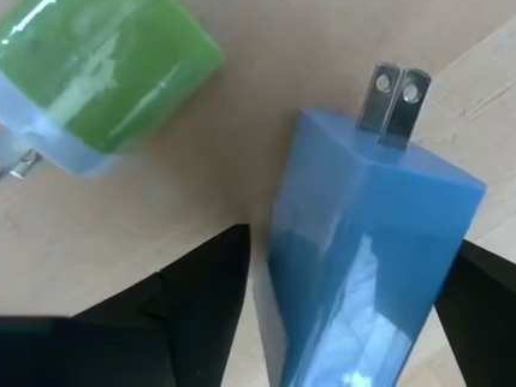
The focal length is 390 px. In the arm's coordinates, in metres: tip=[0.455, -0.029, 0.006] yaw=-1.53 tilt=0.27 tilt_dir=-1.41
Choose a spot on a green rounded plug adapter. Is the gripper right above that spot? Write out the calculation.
Green rounded plug adapter: pixel (86, 57)
Going straight down, the gripper lands at: (335, 242)
Offset right in the image ≈ -0.051 m
Offset up in the image ≈ 0.051 m
Image right, in the arm's axes = (cos(yaw), sin(yaw)) = (cos(-1.53), sin(-1.53)) = (0.041, -0.999)
Image up, in the arm's axes = (-sin(yaw), cos(yaw)) = (0.999, 0.041)
Move = offset right * image right + offset up * image up = -0.051 * (0.041, -0.999) + 0.051 * (0.999, 0.041) = (0.049, 0.053) m
Goal = tip + move = (0.455, -0.029) + (0.049, 0.053) = (0.504, 0.024) m
Distance to move = sqrt(0.049^2 + 0.053^2) = 0.072 m
Lined up (within 0.02 m)? 0.072 >= 0.02, so no
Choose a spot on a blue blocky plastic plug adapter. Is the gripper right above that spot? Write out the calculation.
Blue blocky plastic plug adapter: pixel (362, 243)
Going straight down, the gripper lands at: (335, 242)
Offset right in the image ≈ -0.008 m (measured in the arm's xy plane; from this camera angle, the point appears right of the landing spot)
Offset up in the image ≈ 0.019 m
Image right, in the arm's axes = (cos(yaw), sin(yaw)) = (cos(-1.53), sin(-1.53)) = (0.041, -0.999)
Image up, in the arm's axes = (-sin(yaw), cos(yaw)) = (0.999, 0.041)
Move = offset right * image right + offset up * image up = -0.008 * (0.041, -0.999) + 0.019 * (0.999, 0.041) = (0.019, 0.009) m
Goal = tip + move = (0.455, -0.029) + (0.019, 0.009) = (0.474, -0.020) m
Distance to move = sqrt(0.019^2 + 0.009^2) = 0.021 m
Lined up (within 0.02 m)? 0.021 >= 0.02, so no
